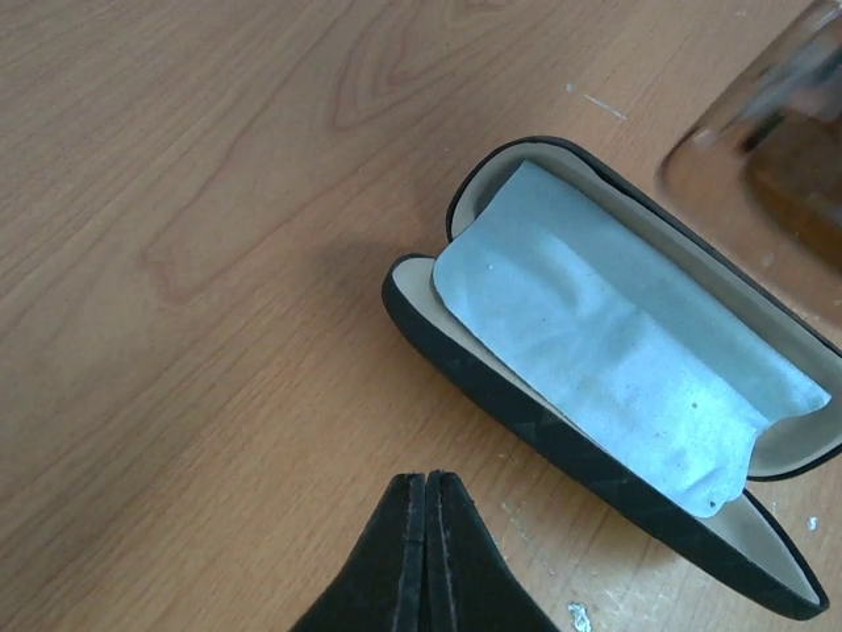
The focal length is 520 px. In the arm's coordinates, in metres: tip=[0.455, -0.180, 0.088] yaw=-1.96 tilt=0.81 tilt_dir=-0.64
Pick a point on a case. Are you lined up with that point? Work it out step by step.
Case: pixel (772, 578)
Spot straight below the gripper: (423, 506)
Error right in the image ≈ 0.104 m
Error up in the image ≈ -0.019 m
Image right, in the arm's axes = (cos(yaw), sin(yaw)) = (cos(-1.96), sin(-1.96)) = (-0.379, -0.925)
Image up, in the arm's axes = (-sin(yaw), cos(yaw)) = (0.925, -0.379)
Move = error right × image right + error up × image up = 0.104 × (-0.379, -0.925) + (-0.019) × (0.925, -0.379) = (-0.057, -0.089) m
New position = tip + move = (0.455, -0.180) + (-0.057, -0.089) = (0.398, -0.269) m
Distance to move = √((-0.057)² + (-0.089)²) = 0.106 m
Lined up (within 0.02 m)? 0.106 ≥ 0.02, so no
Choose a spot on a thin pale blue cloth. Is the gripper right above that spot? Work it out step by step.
Thin pale blue cloth: pixel (597, 321)
Spot straight below the gripper: (423, 506)
Error right in the image ≈ 0.082 m
Error up in the image ≈ 0.063 m
Image right, in the arm's axes = (cos(yaw), sin(yaw)) = (cos(-1.96), sin(-1.96)) = (-0.379, -0.925)
Image up, in the arm's axes = (-sin(yaw), cos(yaw)) = (0.925, -0.379)
Move = error right × image right + error up × image up = 0.082 × (-0.379, -0.925) + 0.063 × (0.925, -0.379) = (0.027, -0.100) m
New position = tip + move = (0.455, -0.180) + (0.027, -0.100) = (0.482, -0.280) m
Distance to move = √(0.027² + (-0.100)²) = 0.104 m
Lined up (within 0.02 m)? 0.104 ≥ 0.02, so no
